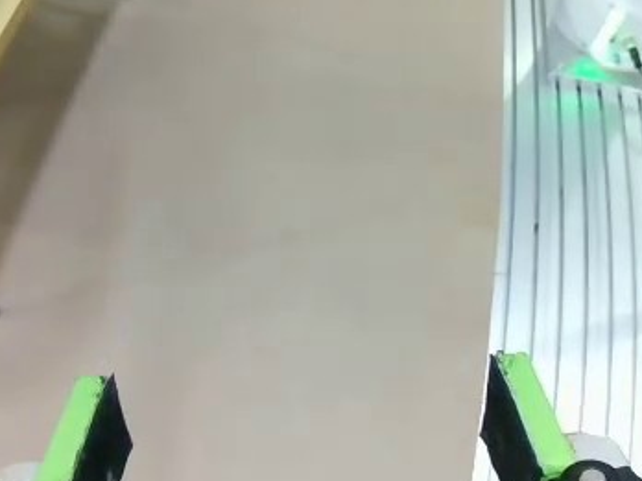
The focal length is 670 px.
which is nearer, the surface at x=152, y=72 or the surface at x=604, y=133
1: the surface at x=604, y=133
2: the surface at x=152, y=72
2
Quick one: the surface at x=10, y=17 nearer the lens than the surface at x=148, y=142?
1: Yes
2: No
1
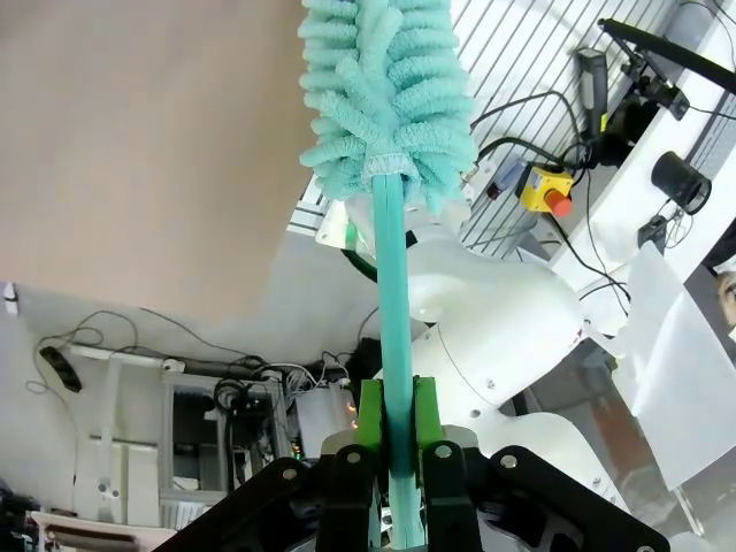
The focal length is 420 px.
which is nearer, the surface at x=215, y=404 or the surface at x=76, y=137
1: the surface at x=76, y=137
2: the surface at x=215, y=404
1
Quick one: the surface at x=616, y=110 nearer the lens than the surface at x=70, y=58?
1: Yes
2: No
2
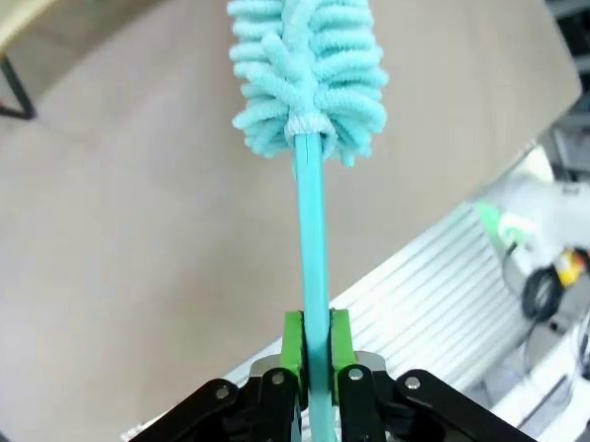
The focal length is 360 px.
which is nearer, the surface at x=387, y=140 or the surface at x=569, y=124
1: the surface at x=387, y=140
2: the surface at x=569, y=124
1
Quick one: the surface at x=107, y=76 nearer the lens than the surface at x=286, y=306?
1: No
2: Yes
2
